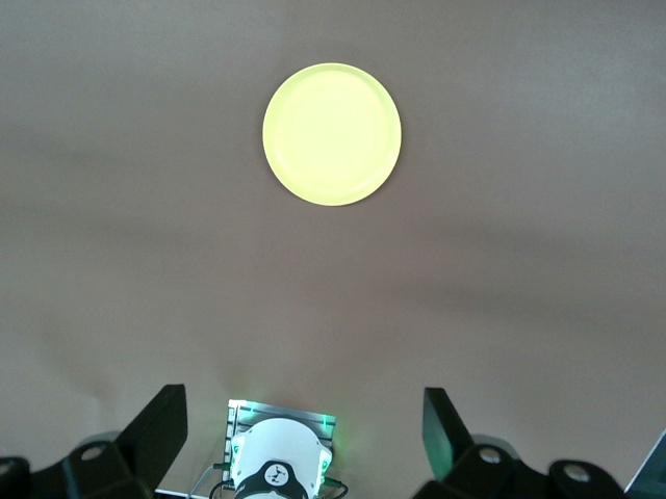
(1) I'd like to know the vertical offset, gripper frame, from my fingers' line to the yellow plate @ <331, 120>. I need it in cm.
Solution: Around 19.1 cm up, I think.
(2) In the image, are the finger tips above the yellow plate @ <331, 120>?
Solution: No.
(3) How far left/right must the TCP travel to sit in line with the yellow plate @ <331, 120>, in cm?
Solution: It's 0.9 cm right.
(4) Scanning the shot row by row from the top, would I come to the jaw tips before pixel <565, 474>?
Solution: Yes.
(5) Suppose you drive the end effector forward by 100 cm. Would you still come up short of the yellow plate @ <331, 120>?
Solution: no
